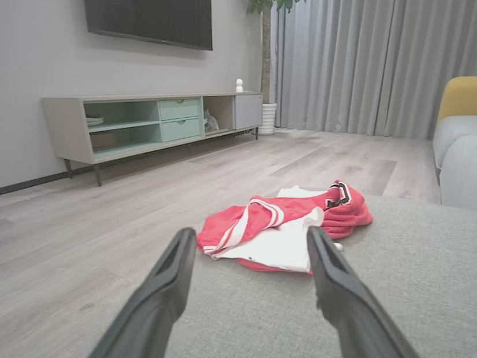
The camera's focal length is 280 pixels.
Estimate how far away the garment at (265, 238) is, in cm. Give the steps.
Physical size ≈ 22.0 cm
Edges: (205, 253), (369, 213)
Apparent size = √((369 - 205)² + (253 - 213)²) = 169 px
Depth = focal length · physical size / apparent size = 280 · 22.0 / 169 = 36.4 cm
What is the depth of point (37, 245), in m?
1.073
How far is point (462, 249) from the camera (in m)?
0.325
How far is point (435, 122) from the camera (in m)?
3.151
